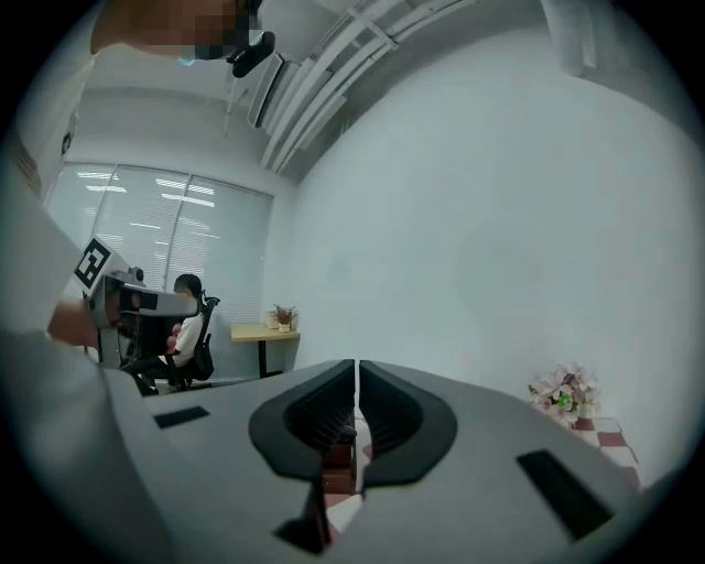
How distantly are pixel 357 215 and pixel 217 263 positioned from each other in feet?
5.482

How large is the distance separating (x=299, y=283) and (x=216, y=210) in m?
1.350

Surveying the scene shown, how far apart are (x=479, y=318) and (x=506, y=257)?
21.2 centimetres

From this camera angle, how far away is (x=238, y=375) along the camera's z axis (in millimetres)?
1614

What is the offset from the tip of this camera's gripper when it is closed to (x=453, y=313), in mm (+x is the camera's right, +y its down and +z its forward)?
(343, 58, 426)

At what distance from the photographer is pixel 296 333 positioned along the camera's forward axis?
4.984 ft

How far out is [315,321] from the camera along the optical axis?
50.26 inches

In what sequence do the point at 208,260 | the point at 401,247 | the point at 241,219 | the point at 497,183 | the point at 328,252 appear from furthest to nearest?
the point at 241,219 → the point at 208,260 → the point at 328,252 → the point at 401,247 → the point at 497,183

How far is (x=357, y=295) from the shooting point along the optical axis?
36.49 inches

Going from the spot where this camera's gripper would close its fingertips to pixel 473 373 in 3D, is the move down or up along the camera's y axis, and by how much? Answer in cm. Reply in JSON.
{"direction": "down", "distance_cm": 25.5}

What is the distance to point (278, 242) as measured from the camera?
6.400 ft

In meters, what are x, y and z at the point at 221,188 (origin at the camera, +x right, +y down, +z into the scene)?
(-1.613, -1.109, 1.514)

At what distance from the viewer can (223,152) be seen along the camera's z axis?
144.2cm

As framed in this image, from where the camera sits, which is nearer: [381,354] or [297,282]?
[381,354]

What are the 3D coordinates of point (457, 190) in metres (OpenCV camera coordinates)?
(0.384, -0.351, 0.535)

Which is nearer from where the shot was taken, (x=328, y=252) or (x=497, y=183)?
(x=497, y=183)

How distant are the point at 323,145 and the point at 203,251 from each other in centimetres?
184.6

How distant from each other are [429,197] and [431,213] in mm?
75

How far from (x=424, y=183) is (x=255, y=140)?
8.215 feet

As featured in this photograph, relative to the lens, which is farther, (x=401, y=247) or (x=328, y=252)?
(x=328, y=252)

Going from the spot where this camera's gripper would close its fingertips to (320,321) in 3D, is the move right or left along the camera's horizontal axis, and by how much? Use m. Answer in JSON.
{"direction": "left", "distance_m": 0.273}

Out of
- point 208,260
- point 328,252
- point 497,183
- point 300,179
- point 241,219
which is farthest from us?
point 300,179

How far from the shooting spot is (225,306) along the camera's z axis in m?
1.589

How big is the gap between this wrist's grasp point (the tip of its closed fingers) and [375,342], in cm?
74.0

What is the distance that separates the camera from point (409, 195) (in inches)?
27.84

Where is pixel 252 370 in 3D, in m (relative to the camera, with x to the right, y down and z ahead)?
(-1.295, 1.105, 1.730)

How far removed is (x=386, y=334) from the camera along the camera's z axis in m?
0.752
